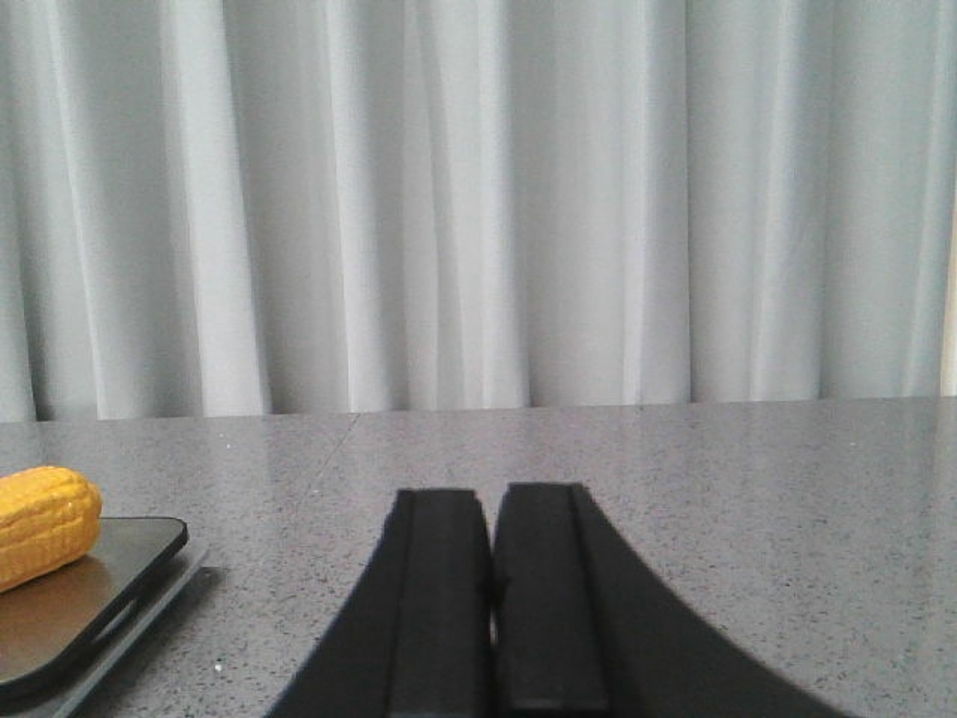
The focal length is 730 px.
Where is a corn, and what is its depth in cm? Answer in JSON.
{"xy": [45, 521], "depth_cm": 33.2}
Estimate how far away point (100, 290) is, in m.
0.715
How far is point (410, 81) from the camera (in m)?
0.728
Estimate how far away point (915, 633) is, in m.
0.337
